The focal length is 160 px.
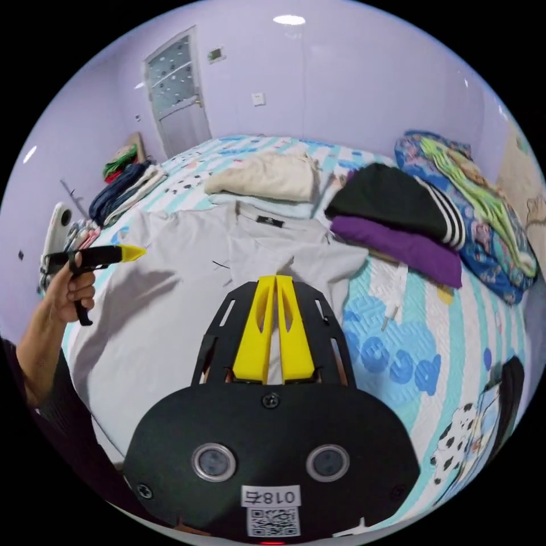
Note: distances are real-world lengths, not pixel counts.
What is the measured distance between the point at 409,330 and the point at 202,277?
40.1 centimetres

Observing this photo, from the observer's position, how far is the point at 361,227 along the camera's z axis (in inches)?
11.01

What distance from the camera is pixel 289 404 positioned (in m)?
0.043

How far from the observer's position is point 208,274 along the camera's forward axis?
293mm

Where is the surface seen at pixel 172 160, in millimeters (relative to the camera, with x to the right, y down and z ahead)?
(-729, -833, 819)

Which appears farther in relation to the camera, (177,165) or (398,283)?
(177,165)

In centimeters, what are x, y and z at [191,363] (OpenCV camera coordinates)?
(-12.5, 13.2, 20.4)

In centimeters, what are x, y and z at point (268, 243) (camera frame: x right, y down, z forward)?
(-1.0, -7.0, 32.7)

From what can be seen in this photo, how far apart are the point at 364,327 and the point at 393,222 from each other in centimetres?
21.5

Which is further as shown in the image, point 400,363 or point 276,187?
point 276,187

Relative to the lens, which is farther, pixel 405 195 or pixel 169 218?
pixel 169 218

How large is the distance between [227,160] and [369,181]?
689 millimetres

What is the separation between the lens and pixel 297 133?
36.35 inches

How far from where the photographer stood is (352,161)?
67.5 centimetres

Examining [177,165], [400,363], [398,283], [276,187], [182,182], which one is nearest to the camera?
[400,363]

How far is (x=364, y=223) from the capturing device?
0.281 metres

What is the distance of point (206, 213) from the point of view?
399 mm

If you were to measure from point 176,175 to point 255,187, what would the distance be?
582 millimetres

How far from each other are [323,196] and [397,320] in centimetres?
37.7

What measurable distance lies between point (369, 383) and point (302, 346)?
215 millimetres

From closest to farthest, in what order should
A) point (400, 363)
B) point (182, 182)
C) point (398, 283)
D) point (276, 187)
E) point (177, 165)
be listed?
point (400, 363), point (398, 283), point (276, 187), point (182, 182), point (177, 165)

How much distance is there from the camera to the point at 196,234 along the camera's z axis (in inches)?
14.11

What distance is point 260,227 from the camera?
1.174 feet
